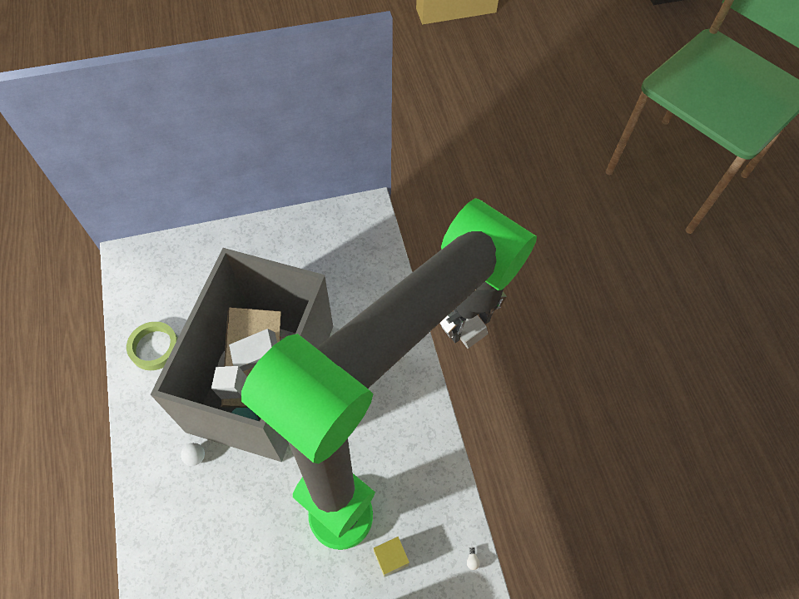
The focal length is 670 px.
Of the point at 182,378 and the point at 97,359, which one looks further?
the point at 97,359

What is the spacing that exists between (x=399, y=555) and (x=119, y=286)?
0.822 metres

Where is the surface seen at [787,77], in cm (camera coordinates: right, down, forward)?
(131.6, -75.2, 226.7)

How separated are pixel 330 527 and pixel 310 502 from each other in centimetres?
4.9

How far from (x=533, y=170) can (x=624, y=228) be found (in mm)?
418

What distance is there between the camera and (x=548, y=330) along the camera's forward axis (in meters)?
2.321

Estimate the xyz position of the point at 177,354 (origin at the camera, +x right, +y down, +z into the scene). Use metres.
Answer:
(-0.381, 0.095, 1.150)

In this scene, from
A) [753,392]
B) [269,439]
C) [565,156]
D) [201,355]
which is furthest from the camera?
[565,156]

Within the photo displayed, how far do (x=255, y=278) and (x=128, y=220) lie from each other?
1.227 feet

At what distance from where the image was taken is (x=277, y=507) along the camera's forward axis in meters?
1.240

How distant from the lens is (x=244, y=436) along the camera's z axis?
1.176m

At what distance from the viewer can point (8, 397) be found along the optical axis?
85.72 inches

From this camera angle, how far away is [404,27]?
3011mm

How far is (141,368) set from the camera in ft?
4.449

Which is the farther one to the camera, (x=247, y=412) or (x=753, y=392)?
(x=753, y=392)

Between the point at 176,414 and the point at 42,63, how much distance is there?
7.778ft

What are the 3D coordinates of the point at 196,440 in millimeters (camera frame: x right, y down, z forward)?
(-392, 273, 1296)

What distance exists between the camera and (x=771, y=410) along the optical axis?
7.218ft

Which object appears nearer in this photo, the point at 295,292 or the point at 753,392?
the point at 295,292

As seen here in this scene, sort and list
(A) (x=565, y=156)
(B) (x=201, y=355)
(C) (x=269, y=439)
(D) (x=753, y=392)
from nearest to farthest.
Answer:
1. (C) (x=269, y=439)
2. (B) (x=201, y=355)
3. (D) (x=753, y=392)
4. (A) (x=565, y=156)

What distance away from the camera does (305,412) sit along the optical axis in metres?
0.621

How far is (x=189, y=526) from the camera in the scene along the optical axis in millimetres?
1222

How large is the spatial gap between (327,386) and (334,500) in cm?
37.0
